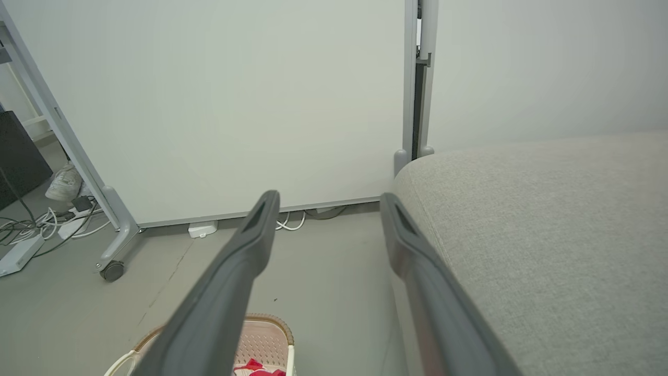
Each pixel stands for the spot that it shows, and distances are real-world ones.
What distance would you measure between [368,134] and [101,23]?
0.716 m

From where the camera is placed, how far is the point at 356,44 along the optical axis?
0.619m

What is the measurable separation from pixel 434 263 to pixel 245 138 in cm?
73.9

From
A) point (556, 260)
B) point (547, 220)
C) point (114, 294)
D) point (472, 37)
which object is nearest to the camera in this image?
point (556, 260)

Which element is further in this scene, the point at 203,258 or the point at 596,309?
the point at 203,258

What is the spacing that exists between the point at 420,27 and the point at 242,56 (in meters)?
0.443

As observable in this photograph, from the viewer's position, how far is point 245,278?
0.075 metres

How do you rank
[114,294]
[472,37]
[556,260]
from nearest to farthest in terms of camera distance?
[556,260]
[472,37]
[114,294]

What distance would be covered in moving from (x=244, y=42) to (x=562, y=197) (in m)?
0.687

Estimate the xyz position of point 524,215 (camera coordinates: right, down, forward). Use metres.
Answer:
(0.228, 0.035, 0.295)

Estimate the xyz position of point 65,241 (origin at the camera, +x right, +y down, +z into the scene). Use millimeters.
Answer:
(-1082, 224, 984)

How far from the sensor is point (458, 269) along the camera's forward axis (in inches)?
10.73

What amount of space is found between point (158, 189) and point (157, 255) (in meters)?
0.229

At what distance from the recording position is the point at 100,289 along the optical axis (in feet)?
2.455

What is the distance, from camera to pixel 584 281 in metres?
0.215

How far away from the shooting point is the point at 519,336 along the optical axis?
0.201m

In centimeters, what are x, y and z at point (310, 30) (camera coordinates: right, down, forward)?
(-5.1, -37.0, 59.9)

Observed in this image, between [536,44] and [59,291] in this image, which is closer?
[536,44]

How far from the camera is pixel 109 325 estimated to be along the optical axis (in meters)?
0.638

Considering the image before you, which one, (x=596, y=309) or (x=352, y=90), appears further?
(x=352, y=90)

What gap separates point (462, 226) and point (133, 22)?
809mm

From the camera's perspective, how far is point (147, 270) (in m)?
0.795

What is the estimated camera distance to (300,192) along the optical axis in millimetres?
840
